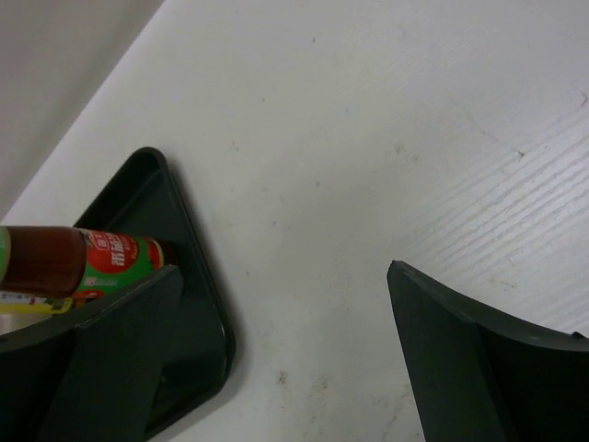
red-green bottle (x, y) = (84,261)
